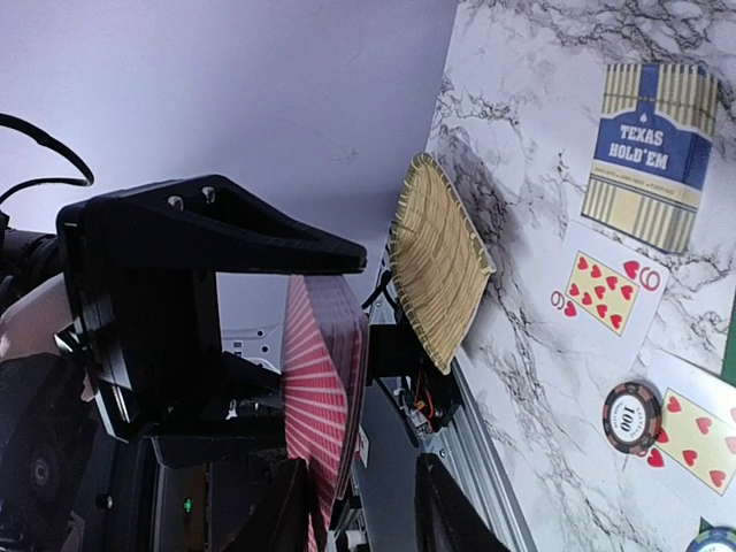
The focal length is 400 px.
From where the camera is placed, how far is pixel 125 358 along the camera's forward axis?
0.388 feet

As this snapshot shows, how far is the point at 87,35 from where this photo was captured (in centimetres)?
35.9

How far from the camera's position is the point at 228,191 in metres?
0.145

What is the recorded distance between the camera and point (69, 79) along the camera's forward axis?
1.273 feet

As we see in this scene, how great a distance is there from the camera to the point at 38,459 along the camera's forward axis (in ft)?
0.216

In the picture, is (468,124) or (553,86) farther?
(468,124)

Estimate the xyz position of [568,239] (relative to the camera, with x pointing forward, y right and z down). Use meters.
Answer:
(0.235, 0.138, -0.022)

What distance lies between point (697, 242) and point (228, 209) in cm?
21.2

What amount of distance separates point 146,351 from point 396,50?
0.459 metres

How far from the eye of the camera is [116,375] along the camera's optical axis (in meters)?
0.121

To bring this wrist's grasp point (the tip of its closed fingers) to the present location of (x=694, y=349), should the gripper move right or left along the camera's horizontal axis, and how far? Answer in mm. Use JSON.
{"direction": "right", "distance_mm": 158}

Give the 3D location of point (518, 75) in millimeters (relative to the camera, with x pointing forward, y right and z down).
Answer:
(285, 133, -165)

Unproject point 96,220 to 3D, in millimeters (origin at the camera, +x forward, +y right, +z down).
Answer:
(103, -81, -16)

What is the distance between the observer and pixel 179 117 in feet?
1.502

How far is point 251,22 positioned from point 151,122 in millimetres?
186

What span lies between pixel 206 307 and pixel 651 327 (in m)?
0.222

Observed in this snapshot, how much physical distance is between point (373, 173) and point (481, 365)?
322 millimetres

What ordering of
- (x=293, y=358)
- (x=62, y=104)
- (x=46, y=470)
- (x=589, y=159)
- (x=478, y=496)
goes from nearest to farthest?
(x=46, y=470)
(x=293, y=358)
(x=589, y=159)
(x=478, y=496)
(x=62, y=104)

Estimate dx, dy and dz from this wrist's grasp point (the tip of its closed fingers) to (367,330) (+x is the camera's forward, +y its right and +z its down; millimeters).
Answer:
(-3, 1, -38)

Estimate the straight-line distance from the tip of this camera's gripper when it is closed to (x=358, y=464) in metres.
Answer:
0.745

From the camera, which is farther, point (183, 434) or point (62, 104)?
point (62, 104)

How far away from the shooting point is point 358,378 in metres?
0.089

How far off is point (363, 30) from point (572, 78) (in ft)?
0.969

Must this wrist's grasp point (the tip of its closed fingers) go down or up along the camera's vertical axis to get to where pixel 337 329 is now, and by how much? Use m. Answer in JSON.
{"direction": "up", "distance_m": 0.039}

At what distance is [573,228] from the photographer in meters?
0.231

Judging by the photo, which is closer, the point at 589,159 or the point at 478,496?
the point at 589,159

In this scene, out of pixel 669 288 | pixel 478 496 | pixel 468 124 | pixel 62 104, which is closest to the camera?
pixel 669 288
